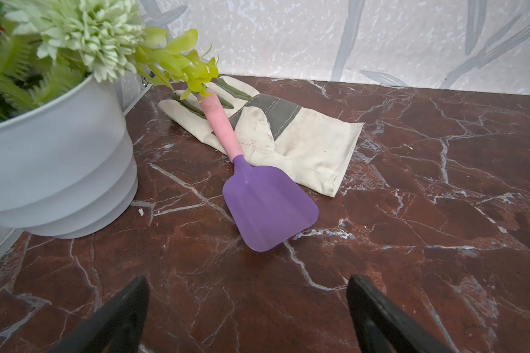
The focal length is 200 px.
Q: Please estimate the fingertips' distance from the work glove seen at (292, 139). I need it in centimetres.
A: ~19.7 cm
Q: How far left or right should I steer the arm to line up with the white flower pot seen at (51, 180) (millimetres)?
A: 120 mm left
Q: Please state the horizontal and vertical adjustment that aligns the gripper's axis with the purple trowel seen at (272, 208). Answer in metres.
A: 0.024 m right / 0.023 m down
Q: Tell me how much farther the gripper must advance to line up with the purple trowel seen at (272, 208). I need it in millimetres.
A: ~90 mm
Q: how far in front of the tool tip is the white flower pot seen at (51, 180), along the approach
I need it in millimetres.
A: ~49 mm
